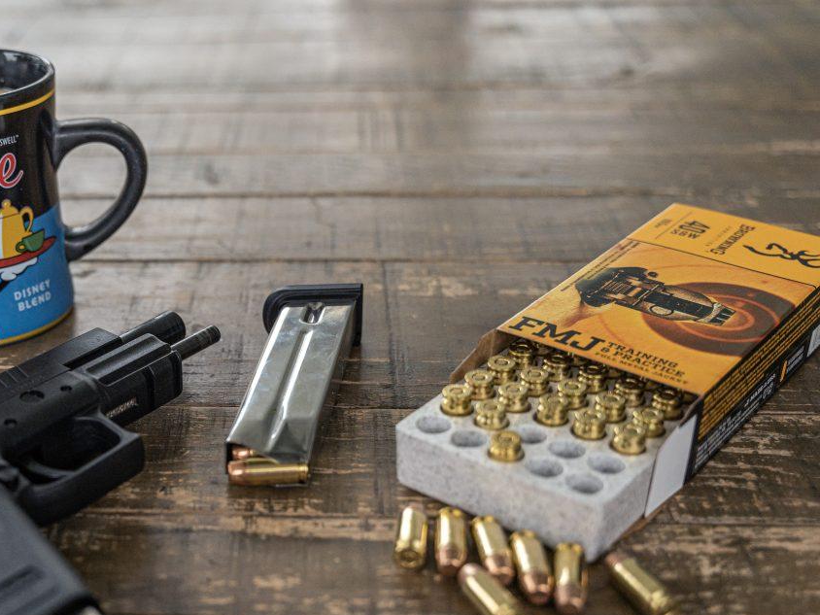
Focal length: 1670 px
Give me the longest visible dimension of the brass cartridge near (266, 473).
2.9 centimetres
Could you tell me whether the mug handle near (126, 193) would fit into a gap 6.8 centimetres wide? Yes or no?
yes
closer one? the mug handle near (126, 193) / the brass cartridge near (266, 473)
the brass cartridge
